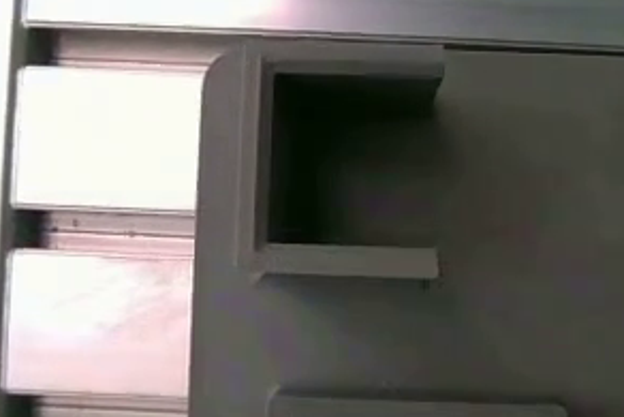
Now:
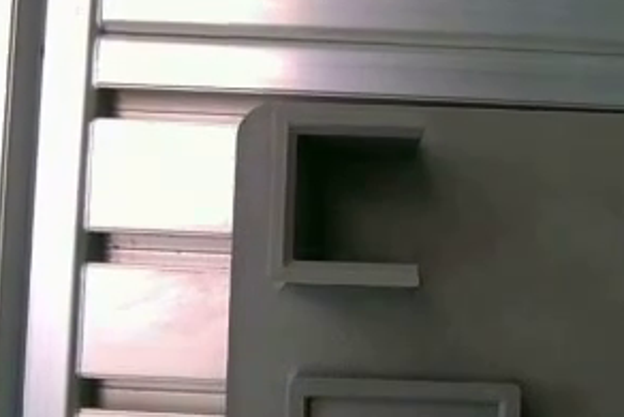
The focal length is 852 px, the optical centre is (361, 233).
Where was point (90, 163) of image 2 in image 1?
[19, 122]
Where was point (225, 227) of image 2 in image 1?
[189, 203]
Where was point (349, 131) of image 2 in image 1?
[346, 67]
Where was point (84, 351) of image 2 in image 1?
[10, 361]
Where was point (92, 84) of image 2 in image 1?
[22, 22]
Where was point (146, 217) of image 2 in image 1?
[90, 190]
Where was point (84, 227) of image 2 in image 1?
[11, 203]
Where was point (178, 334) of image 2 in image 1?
[130, 339]
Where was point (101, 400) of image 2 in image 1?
out of view
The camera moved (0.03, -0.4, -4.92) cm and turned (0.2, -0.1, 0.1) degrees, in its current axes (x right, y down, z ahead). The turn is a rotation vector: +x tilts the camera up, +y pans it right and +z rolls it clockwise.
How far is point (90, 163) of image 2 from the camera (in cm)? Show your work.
In image 1: (19, 122)
Lens distortion: small
Corrected for the turn = (19, 122) rotated by (-0.2, 0.1, -0.1) degrees = (21, 126)
Shift in x = 21 - 90 = -69 px
Pixels from centre = 21 - 361 = -340 px
Depth = (focal length * move right - pixels from centre * move ahead) / shift = (852 * 0.03 - (-340) * (-4.92)) / (-69) = (25.56 - 1672.8) / (-69) = -1647.24 / (-69) = 23.9 cm
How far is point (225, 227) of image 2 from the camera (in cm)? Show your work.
In image 1: (189, 203)
Lens distortion: small
Corrected for the turn = (189, 203) rotated by (-0.2, 0.1, -0.1) degrees = (191, 206)
Shift in x = 191 - 225 = -34 px
Pixels from centre = 191 - 361 = -170 px
Depth = (focal length * move right - pixels from centre * move ahead) / shift = (852 * 0.03 - (-170) * (-4.92)) / (-34) = (25.56 - 836.4) / (-34) = -810.84 / (-34) = 23.8 cm
